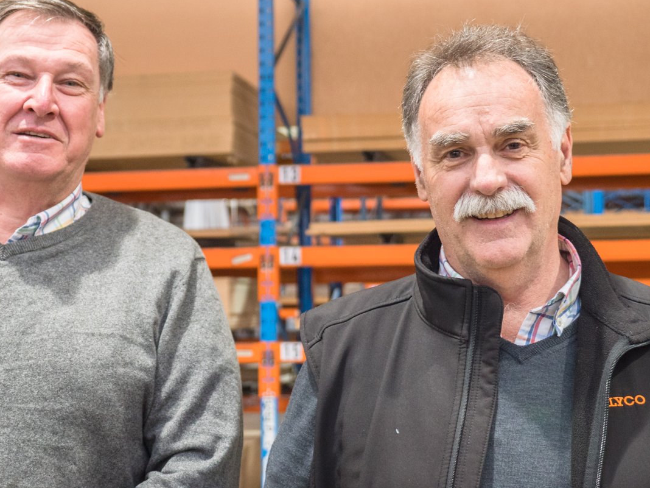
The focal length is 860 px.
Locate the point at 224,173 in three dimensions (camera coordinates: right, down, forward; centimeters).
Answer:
(-51, -36, 440)

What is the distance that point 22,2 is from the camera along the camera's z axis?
5.46 feet

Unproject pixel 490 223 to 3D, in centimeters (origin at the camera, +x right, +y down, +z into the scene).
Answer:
(27, -3, 141)

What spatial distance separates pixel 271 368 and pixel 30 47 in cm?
299

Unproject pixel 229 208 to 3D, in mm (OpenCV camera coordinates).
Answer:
(-1163, -428, 10407)

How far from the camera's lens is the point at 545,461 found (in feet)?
4.29

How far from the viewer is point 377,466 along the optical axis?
1.33m

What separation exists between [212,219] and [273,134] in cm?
381

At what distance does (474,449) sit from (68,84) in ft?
3.35

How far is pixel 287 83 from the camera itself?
5403mm

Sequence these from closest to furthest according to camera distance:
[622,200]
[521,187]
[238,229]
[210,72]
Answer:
[521,187] < [210,72] < [238,229] < [622,200]

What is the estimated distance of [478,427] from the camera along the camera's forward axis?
1304 millimetres

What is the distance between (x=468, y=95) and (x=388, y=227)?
315 cm

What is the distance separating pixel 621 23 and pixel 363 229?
6.47 ft

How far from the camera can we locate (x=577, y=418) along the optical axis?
1303 mm

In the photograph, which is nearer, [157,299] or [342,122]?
[157,299]

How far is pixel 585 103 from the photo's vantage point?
4.90 m

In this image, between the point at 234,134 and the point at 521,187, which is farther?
the point at 234,134

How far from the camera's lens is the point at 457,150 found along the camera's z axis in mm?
1461

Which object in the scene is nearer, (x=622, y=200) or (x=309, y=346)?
(x=309, y=346)

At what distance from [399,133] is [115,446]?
3200mm

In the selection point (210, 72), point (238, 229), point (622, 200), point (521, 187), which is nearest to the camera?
point (521, 187)

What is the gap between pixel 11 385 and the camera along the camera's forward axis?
144cm
